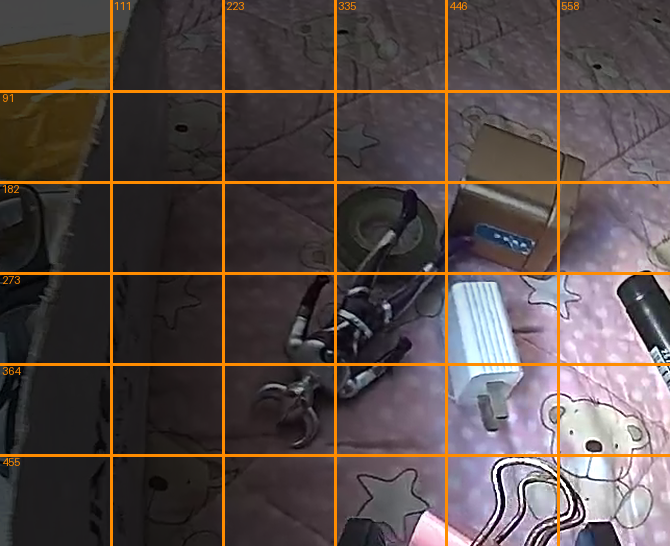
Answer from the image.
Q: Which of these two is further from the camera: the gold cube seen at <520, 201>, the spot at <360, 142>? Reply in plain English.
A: For the gold cube seen at <520, 201> versus the spot at <360, 142>, the deeper object is the spot at <360, 142>.
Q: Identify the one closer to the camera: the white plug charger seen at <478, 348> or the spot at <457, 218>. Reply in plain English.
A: Of the white plug charger seen at <478, 348> and the spot at <457, 218>, the shallower in depth is the white plug charger seen at <478, 348>.
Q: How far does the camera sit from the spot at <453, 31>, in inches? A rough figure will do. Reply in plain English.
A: The distance between the lens and the spot at <453, 31> is 16 in.
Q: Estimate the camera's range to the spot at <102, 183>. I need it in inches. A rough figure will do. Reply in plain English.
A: The depth of the spot at <102, 183> is 6 in.
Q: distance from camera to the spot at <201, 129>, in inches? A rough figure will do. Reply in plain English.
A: Seen from the camera, the spot at <201, 129> lies at a depth of 13 in.
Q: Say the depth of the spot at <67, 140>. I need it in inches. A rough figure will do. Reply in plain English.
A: The spot at <67, 140> appears at a camera distance of 11 in.
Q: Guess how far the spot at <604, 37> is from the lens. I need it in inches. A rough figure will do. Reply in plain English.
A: Seen from the camera, the spot at <604, 37> lies at a depth of 17 in.
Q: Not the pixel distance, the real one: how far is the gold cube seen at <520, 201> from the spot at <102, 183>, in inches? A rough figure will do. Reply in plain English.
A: distance from the gold cube seen at <520, 201> to the spot at <102, 183> is roughly 7 in
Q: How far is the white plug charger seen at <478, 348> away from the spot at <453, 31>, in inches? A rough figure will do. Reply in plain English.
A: The distance of the white plug charger seen at <478, 348> from the spot at <453, 31> is about 10 in.
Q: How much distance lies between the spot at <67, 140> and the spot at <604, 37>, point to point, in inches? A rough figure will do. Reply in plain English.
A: The 3D distance between the spot at <67, 140> and the spot at <604, 37> comes to 15 in.
